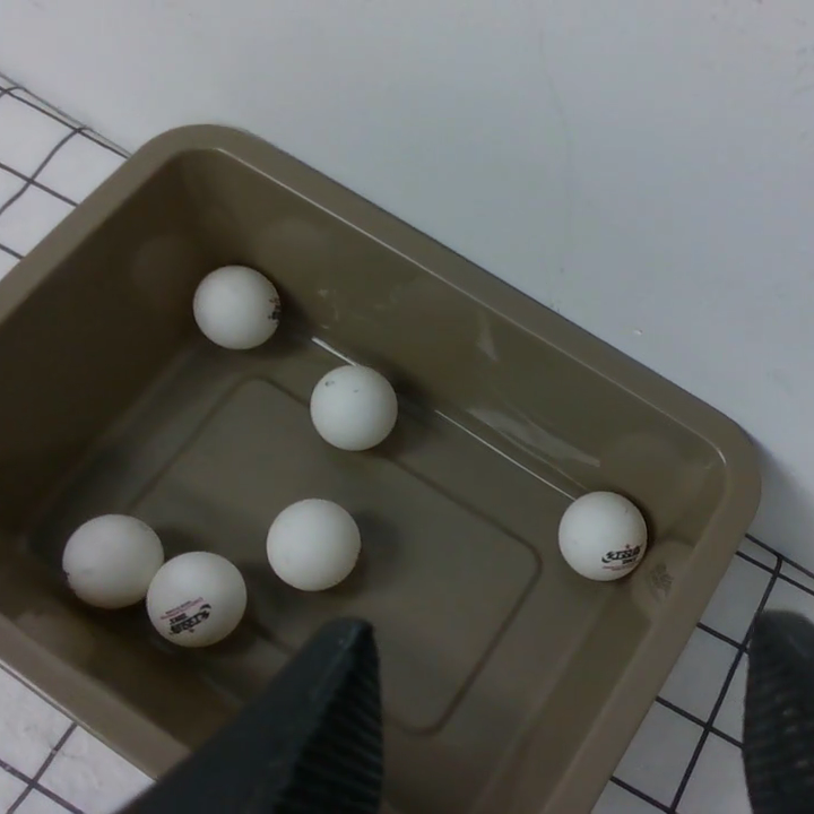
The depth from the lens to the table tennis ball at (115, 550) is seventeen inches.
